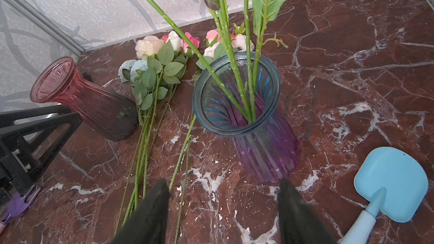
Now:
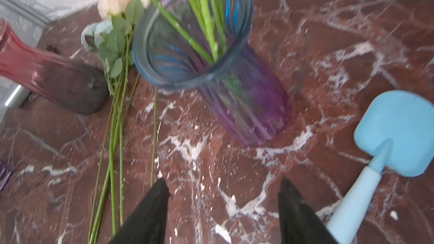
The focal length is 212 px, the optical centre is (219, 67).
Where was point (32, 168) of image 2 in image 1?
[61, 186]
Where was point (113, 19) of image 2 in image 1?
[148, 60]
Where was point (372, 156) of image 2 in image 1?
[368, 202]
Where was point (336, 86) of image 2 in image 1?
[339, 137]
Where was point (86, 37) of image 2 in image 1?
[123, 71]
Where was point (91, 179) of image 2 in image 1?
[117, 201]
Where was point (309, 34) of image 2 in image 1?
[317, 89]
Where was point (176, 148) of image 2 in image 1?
[197, 179]
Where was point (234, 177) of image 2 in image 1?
[249, 211]
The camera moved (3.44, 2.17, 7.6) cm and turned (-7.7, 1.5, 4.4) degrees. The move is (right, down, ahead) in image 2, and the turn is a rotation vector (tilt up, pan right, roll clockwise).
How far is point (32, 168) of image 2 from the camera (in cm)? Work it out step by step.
Match in image 1: (61, 186)
Lens distortion: small, but non-square pixels can throw off triangulation
Depth: about 48.9 cm
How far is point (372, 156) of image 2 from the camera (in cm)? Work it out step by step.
Match in image 1: (368, 202)
Lens distortion: small, but non-square pixels can throw off triangulation
Depth: about 25.9 cm
